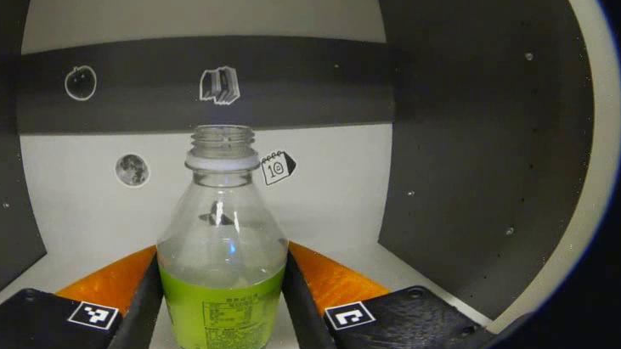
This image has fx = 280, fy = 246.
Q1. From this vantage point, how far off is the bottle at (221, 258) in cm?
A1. 11

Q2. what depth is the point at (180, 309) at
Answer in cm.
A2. 11

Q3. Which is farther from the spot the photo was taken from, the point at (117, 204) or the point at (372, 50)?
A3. point at (372, 50)

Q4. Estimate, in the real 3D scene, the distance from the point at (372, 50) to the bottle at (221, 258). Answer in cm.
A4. 31

